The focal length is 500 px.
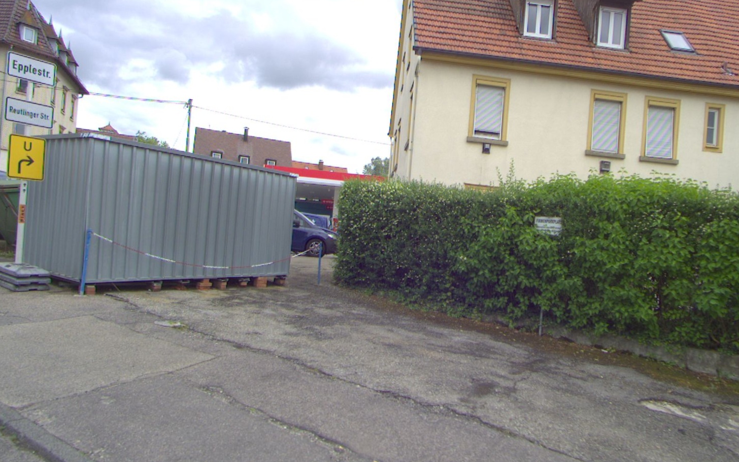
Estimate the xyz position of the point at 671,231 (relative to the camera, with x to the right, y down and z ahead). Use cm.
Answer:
(453, 0, 723)

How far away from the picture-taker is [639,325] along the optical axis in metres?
7.35

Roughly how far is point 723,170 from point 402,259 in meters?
11.3

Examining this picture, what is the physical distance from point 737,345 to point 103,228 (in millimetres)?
9168

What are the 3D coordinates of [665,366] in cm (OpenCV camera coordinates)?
(422, 186, 681)

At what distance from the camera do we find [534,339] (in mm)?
7914

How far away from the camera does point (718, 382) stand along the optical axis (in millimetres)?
6245

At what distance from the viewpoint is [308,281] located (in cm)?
1140

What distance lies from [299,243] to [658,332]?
41.7 ft

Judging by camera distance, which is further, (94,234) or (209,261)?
(209,261)

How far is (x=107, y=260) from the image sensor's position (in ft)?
24.9

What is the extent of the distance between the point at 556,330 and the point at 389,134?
1785 centimetres

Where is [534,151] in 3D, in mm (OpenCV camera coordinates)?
(4840, -2261, 14442)

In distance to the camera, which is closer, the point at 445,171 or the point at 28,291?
the point at 28,291

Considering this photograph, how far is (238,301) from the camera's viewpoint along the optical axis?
8293 millimetres

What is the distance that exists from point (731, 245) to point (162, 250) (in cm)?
842

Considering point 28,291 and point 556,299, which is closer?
point 28,291

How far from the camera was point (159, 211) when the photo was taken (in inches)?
323

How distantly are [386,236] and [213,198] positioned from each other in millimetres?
3489

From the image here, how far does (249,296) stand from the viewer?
8.80m

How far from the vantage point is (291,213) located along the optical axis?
1053 cm

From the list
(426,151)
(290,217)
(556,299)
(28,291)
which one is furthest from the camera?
(426,151)

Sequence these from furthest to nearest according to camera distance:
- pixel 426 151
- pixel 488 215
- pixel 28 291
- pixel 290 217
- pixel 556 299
1. pixel 426 151
2. pixel 290 217
3. pixel 488 215
4. pixel 556 299
5. pixel 28 291
